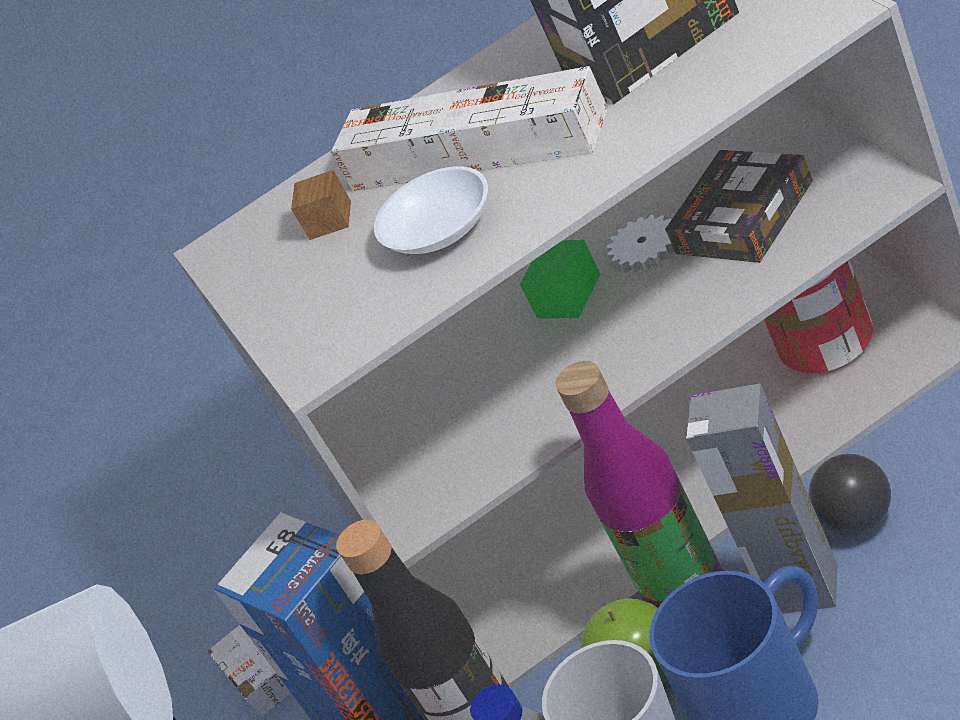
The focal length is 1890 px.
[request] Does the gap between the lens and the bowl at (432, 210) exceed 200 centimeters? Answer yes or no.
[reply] No.
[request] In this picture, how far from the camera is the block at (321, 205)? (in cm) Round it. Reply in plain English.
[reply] Looks like 128 centimeters.
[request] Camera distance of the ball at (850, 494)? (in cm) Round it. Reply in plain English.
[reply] Roughly 129 centimeters.
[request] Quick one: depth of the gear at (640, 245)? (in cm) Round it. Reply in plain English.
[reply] Estimated at 139 centimeters.
